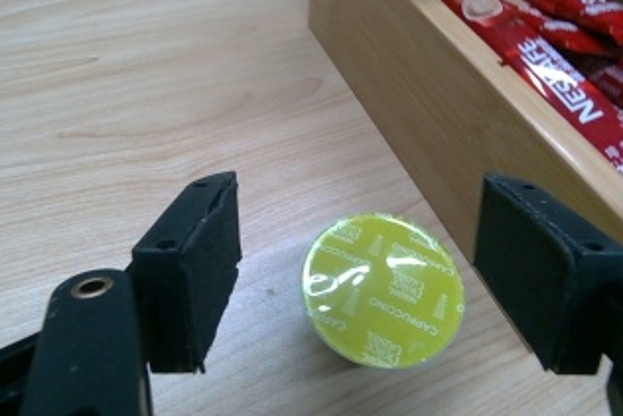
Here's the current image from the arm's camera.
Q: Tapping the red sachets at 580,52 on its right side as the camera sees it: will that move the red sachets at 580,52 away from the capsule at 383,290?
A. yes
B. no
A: B.
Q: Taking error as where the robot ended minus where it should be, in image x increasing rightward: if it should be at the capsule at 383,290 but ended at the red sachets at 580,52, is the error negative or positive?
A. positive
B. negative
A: A.
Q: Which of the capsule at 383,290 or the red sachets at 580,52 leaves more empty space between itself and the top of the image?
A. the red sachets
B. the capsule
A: B.
